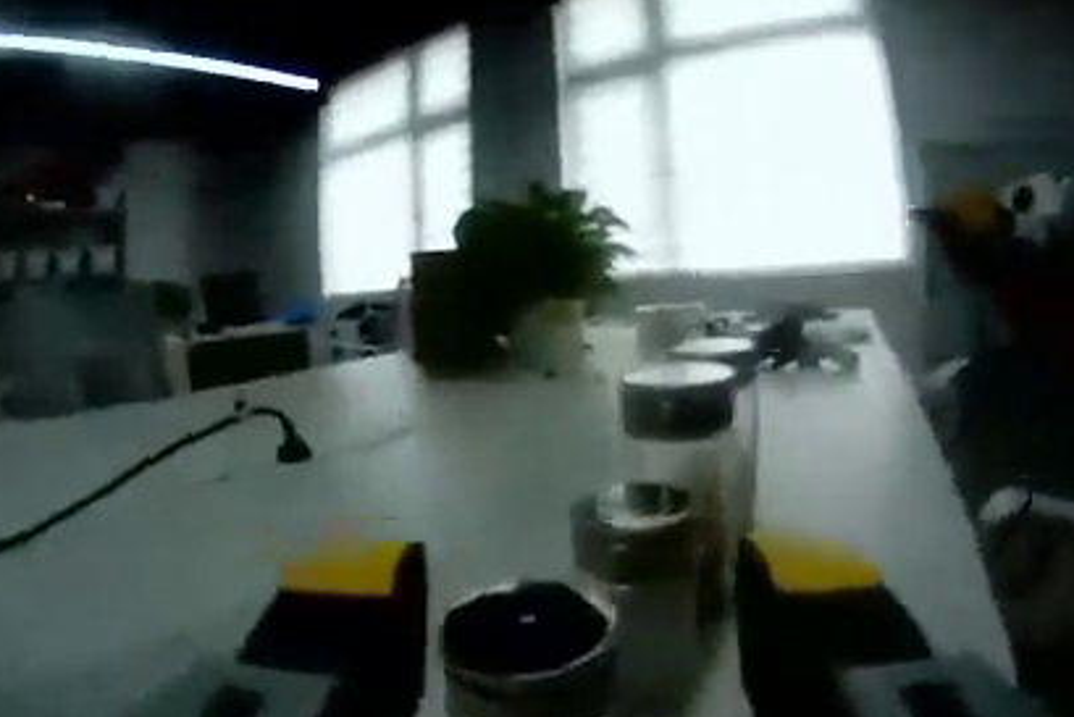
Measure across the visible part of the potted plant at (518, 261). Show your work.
True size: about 33.5 cm
Edge pixels: (456, 232), (596, 298)
Size in the image = sqrt((596 - 456)^2 + (298 - 232)^2) = 155 px
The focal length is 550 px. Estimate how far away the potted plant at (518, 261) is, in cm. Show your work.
Depth = focal length * true size / size in the image = 550 * 33.5 / 155 = 118.9 cm
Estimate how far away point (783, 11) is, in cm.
237.4
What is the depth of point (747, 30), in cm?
248.9
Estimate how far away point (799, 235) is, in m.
2.47
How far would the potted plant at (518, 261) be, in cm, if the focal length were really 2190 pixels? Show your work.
Depth = focal length * true size / size in the image = 2190 * 33.5 / 155 = 473.3 cm
